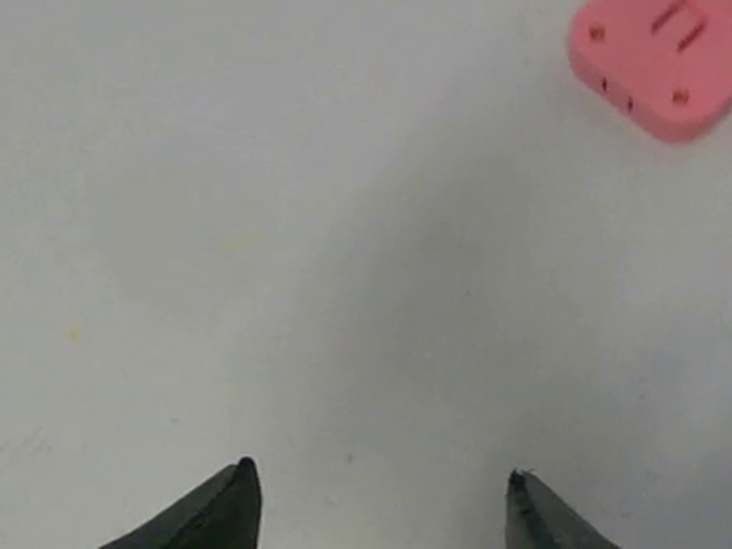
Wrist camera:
* **the plug at <665, 43> distance from viewpoint:** 297 millimetres
* **the plug at <665, 43> side relative to gripper (left/right):** right
